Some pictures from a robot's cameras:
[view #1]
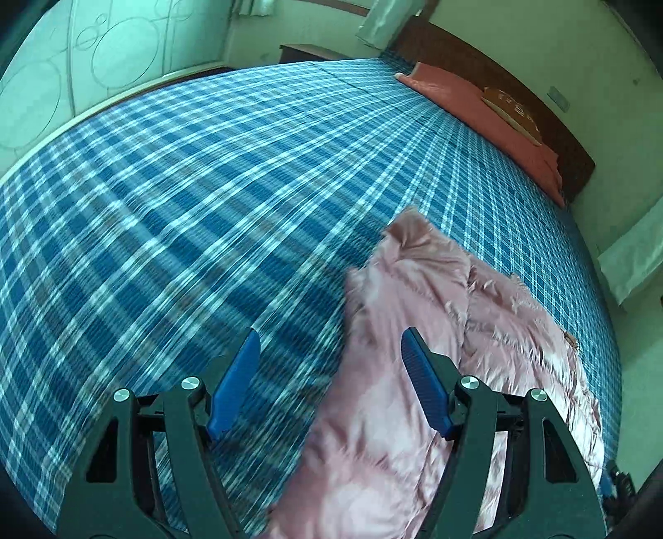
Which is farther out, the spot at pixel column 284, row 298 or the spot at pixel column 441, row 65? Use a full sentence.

The farther one is the spot at pixel column 441, row 65.

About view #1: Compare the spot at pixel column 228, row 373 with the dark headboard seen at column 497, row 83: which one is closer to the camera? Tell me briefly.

The spot at pixel column 228, row 373.

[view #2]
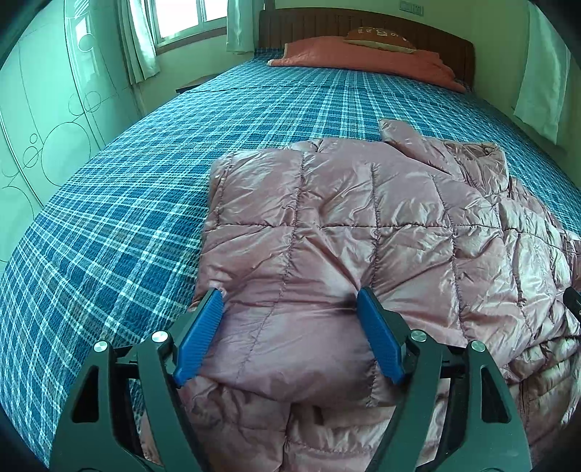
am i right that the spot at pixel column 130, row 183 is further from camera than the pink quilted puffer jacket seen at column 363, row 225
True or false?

True

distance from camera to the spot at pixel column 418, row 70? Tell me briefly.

The depth is 69.9 centimetres.

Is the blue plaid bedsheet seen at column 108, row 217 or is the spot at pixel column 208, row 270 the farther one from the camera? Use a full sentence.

The blue plaid bedsheet seen at column 108, row 217 is farther.

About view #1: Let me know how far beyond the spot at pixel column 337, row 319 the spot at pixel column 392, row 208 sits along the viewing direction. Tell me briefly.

By about 9.5 centimetres.

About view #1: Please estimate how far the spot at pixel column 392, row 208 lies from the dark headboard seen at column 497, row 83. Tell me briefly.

Estimated: 146.4 centimetres.

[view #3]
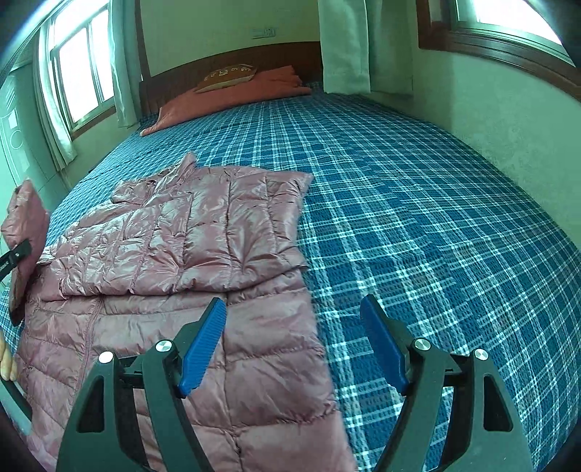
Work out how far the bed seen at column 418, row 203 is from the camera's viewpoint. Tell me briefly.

It's about 25.7 centimetres away.

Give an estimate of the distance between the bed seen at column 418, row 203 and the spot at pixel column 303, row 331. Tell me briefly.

Approximately 22.2 centimetres.

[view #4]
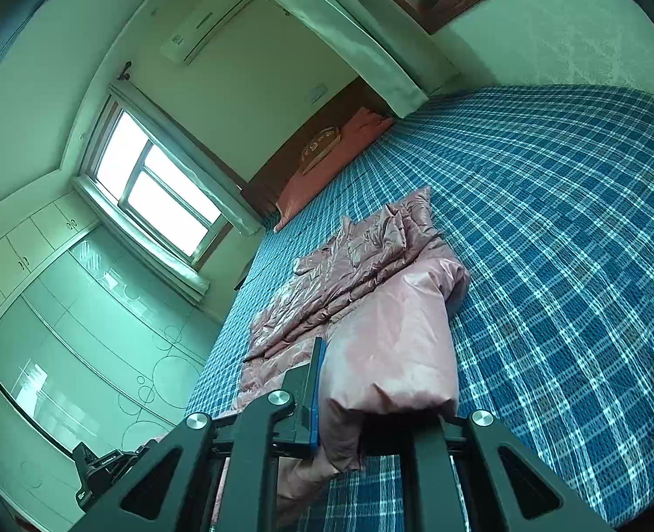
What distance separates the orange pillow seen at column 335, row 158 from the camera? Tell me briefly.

That's 149.8 centimetres.

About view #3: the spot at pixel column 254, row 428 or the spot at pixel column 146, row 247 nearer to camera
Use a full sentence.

The spot at pixel column 254, row 428 is closer to the camera.

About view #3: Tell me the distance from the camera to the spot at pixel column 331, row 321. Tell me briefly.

That's 16.6 centimetres.

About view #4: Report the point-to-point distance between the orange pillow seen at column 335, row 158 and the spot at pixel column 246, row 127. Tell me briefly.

Approximately 94.4 centimetres.

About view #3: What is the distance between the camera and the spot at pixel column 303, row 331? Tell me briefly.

About 14.6 centimetres.

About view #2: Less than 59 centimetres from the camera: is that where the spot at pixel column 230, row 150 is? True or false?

True

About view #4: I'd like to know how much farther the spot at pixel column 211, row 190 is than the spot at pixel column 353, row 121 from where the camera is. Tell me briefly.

35.6 centimetres farther.

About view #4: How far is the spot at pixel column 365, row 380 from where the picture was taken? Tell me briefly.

Looks like 7.3 centimetres.

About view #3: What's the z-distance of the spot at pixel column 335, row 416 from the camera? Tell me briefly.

10.5 centimetres from the camera.

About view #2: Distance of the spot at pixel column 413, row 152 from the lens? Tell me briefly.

Depth: 19.5 centimetres.

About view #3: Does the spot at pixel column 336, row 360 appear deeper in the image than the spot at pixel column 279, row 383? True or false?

True

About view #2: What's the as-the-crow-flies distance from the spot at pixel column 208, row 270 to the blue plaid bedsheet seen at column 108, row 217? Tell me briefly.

It comes to 18.2 centimetres.

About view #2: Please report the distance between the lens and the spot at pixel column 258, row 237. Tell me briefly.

I'd estimate 12.4 centimetres.

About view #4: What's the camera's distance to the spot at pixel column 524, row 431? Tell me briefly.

Its depth is about 13.3 centimetres.

